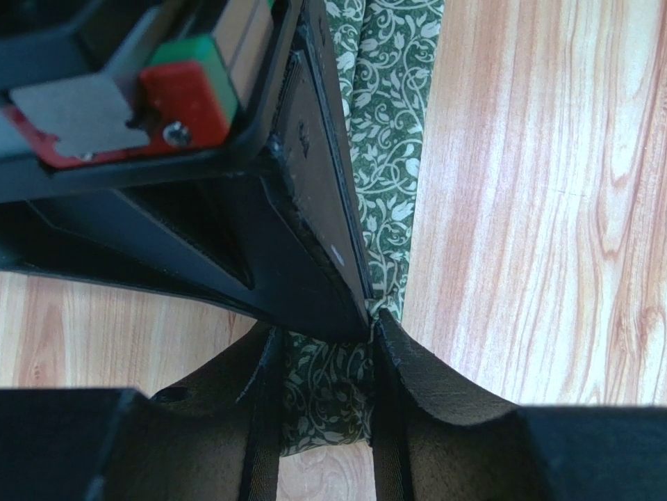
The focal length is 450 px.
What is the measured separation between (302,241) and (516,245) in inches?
4.12

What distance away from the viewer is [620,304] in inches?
6.04

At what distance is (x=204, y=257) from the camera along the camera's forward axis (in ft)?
0.263

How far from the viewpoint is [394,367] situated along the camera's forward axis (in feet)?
0.295

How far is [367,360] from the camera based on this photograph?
0.134 meters

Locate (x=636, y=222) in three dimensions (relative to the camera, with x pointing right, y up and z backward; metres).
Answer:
(0.103, 0.010, -0.152)

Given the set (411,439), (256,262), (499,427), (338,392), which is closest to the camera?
(499,427)

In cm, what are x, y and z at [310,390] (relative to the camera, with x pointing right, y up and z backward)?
(-0.7, -4.2, -13.4)

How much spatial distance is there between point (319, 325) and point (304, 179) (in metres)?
0.053

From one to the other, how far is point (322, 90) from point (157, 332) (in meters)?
0.114

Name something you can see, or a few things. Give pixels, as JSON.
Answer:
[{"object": "tie", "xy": [331, 391]}]

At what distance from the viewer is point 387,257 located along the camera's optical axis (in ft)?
0.488

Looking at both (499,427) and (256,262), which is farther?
(256,262)

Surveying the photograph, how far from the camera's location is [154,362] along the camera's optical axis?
156mm

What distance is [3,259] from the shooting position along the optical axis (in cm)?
7.9

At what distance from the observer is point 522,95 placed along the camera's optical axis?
0.151 meters

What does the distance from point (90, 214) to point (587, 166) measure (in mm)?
150

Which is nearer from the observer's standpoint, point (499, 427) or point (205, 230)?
point (499, 427)
